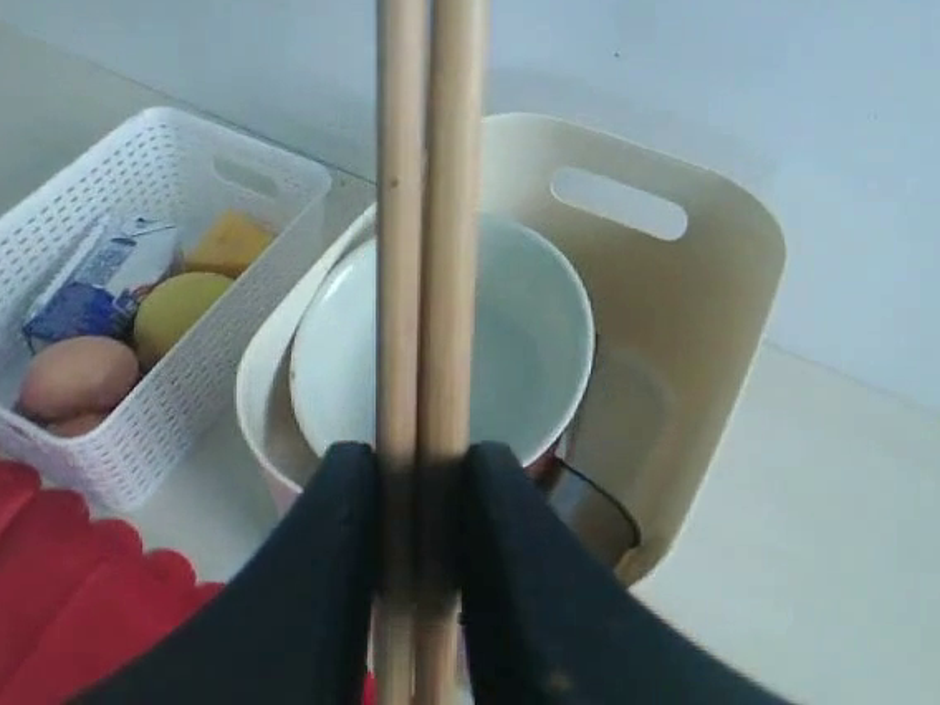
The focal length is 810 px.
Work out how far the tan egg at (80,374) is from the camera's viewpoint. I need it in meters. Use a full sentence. The distance from the camera to the tan egg at (80,374) is 0.419 m.
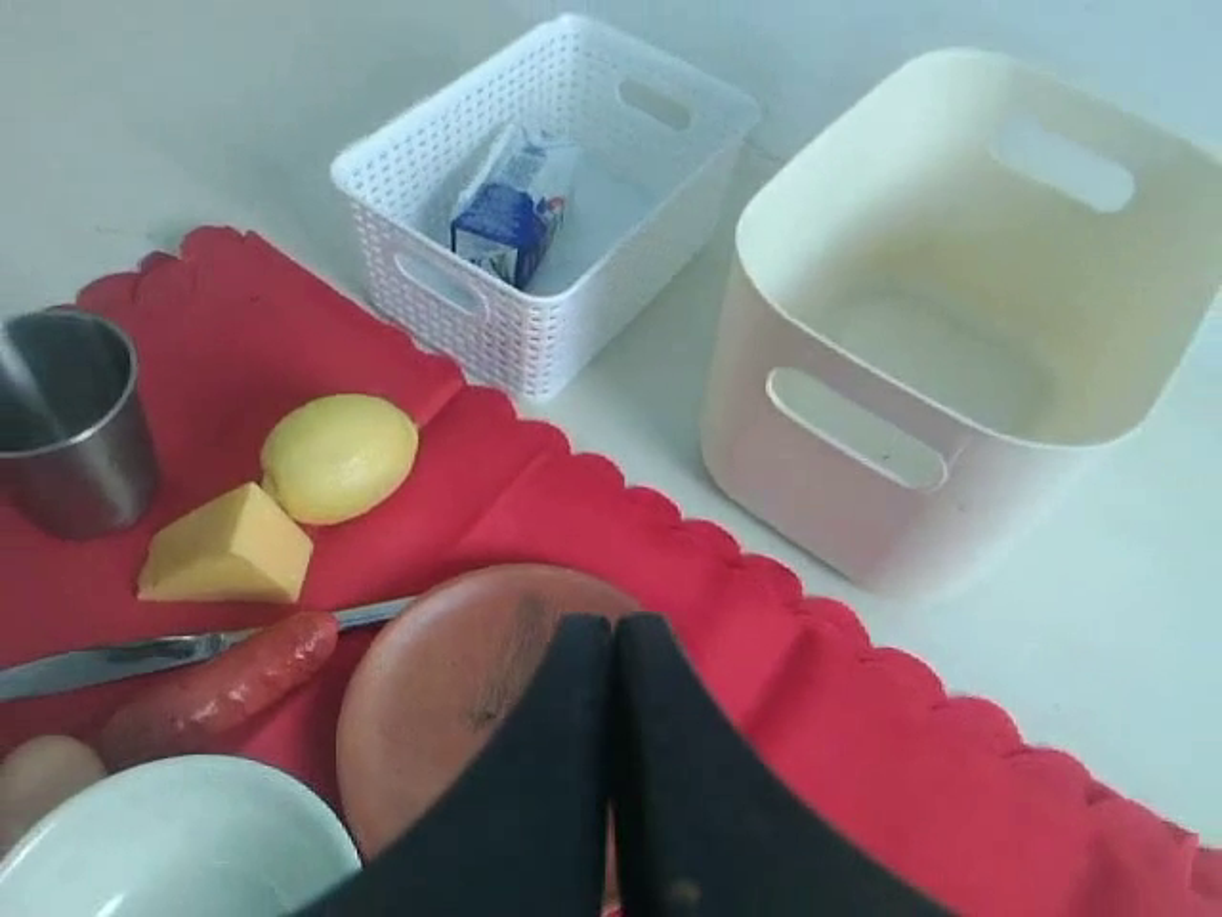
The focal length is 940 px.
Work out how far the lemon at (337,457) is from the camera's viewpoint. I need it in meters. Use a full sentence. The distance from the camera to the lemon at (337,457) is 0.420 m.
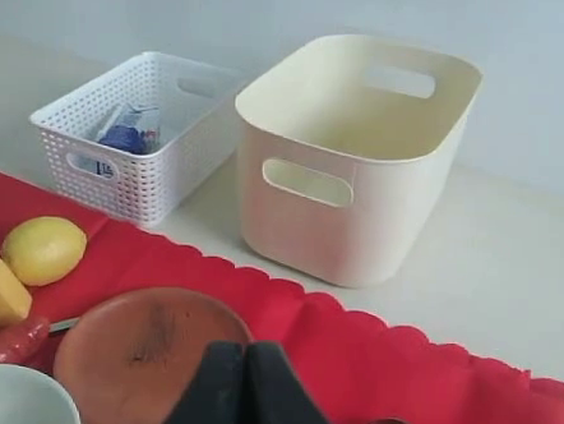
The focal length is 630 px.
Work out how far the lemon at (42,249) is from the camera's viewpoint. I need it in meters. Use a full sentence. The distance from the camera to the lemon at (42,249) is 0.523 m.
